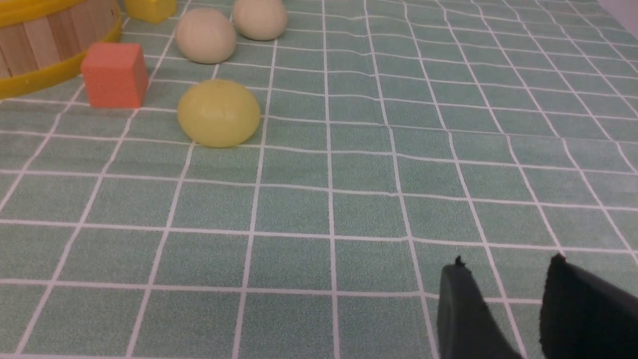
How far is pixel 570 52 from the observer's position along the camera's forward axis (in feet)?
1.580

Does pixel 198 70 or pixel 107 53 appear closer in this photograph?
pixel 107 53

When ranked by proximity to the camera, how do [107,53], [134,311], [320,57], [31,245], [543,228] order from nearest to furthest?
1. [134,311]
2. [31,245]
3. [543,228]
4. [107,53]
5. [320,57]

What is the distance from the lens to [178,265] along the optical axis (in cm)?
25.0

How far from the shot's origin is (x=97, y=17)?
0.383m

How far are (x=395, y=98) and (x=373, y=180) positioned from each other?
10.9cm

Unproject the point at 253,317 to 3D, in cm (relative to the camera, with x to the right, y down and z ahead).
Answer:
(-3.3, 6.9, 23.0)

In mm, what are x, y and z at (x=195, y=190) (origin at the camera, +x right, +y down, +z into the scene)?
(-78, 7, 294)

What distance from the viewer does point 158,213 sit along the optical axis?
10.89 inches

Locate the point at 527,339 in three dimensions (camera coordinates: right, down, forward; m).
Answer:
(0.106, 0.081, 0.231)

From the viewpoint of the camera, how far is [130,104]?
0.350 meters

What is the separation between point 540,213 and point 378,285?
12.9 cm

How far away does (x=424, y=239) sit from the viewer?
0.275 metres

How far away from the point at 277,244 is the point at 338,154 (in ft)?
0.308

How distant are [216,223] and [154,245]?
3.6 cm

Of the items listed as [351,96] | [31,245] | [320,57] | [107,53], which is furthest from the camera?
[320,57]

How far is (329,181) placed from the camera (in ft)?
1.010

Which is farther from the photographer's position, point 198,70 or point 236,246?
point 198,70

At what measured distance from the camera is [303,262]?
25.7 centimetres

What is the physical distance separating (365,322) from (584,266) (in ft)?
0.460

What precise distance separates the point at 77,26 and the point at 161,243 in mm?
211

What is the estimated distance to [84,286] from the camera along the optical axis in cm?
23.7

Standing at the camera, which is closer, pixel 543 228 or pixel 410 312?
pixel 410 312
